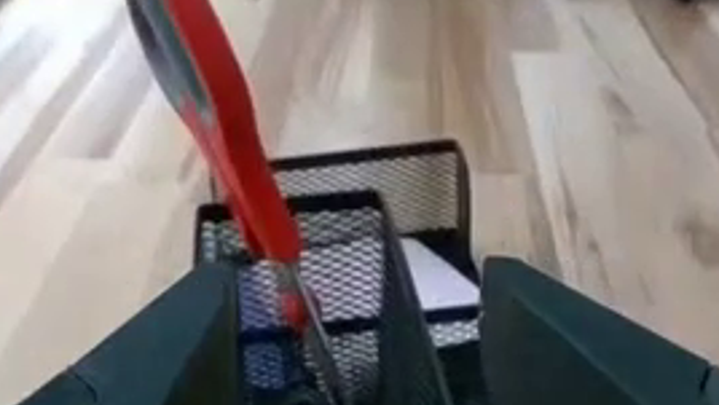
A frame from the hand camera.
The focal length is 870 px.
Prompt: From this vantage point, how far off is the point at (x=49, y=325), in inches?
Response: Around 13.9in.

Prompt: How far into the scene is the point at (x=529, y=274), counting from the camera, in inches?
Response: It's 4.1in away.

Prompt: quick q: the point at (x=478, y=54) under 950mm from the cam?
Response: yes

